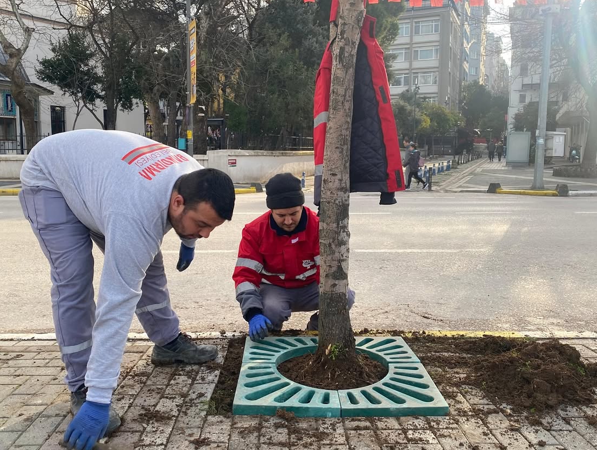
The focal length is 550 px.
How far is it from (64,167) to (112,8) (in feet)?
62.3

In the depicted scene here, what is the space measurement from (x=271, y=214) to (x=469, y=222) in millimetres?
6612

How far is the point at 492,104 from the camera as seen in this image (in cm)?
6696

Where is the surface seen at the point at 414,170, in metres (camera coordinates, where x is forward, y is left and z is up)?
(17.03, -3.63, 1.71)

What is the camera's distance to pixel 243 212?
10.6 meters

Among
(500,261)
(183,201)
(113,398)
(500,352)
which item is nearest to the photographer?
(183,201)

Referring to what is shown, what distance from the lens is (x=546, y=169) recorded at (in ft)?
99.8

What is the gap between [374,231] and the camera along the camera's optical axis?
8258 millimetres

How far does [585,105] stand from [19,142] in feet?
87.4

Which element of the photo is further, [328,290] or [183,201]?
[328,290]

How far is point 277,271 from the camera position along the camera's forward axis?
3.67 m

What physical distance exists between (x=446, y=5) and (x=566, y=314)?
60178 mm

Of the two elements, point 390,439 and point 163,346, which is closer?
point 390,439

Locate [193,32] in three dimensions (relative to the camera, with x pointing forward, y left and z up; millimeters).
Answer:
(16006, 3073, 5621)

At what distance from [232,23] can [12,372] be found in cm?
1862

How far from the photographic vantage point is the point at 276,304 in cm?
354

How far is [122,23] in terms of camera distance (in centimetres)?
1966

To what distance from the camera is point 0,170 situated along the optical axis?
19.2m

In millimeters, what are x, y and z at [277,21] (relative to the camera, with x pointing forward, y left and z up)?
(20273, 762, 7547)

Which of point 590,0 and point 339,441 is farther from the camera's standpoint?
point 590,0

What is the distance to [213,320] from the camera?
426 centimetres

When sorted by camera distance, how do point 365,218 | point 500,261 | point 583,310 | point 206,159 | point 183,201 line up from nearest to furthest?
point 183,201
point 583,310
point 500,261
point 365,218
point 206,159

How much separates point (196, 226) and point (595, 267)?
517cm
